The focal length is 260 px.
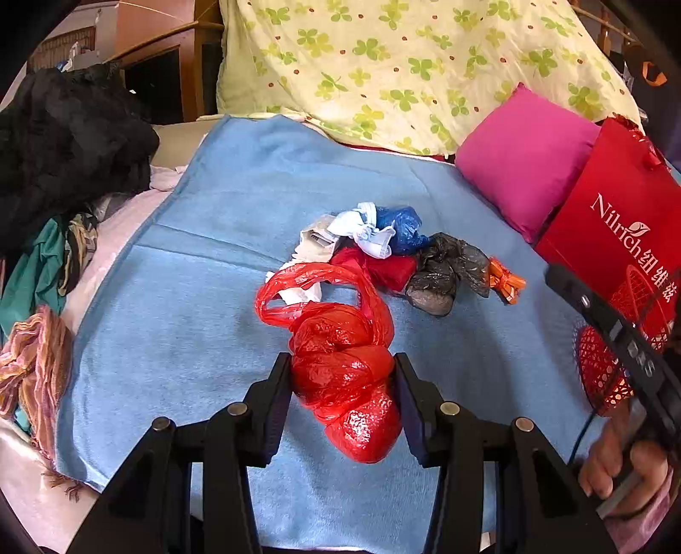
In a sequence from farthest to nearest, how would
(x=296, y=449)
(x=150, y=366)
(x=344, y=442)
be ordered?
(x=150, y=366) → (x=296, y=449) → (x=344, y=442)

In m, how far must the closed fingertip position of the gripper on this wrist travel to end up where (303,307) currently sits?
0.034

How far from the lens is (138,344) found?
0.227 m

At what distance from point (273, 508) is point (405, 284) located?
0.257m

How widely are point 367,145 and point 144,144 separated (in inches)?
24.38

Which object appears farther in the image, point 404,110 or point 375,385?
point 404,110

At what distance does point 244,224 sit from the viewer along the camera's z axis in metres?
0.371

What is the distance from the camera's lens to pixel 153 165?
1.633 feet

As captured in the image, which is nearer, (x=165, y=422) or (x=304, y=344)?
(x=165, y=422)

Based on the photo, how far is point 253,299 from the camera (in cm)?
28.4

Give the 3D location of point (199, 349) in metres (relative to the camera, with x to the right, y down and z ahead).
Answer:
(-0.144, 0.058, 0.237)

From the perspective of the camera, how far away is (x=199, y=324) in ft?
0.835

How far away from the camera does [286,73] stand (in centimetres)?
59.4

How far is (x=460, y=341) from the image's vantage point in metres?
0.268

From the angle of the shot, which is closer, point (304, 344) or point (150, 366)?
point (304, 344)

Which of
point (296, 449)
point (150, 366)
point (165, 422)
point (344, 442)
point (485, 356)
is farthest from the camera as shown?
point (485, 356)

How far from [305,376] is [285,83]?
0.884 m

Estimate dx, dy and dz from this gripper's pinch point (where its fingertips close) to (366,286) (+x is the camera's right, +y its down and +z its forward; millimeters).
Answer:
(15, -38, 17)

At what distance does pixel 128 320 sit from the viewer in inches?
9.58

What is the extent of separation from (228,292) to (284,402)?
0.225 metres

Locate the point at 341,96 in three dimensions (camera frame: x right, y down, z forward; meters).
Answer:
(0.007, -0.630, 0.667)

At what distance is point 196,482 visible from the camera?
0.157 m

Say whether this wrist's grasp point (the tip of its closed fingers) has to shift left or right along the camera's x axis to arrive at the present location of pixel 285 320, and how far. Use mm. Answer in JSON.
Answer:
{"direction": "left", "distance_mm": 29}

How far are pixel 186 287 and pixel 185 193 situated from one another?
0.883 ft

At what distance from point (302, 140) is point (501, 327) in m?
0.567

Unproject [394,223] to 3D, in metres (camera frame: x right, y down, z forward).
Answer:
(0.061, -0.078, 0.282)

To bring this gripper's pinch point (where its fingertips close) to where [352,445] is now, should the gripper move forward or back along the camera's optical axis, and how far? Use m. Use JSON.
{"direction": "back", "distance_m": 0.032}
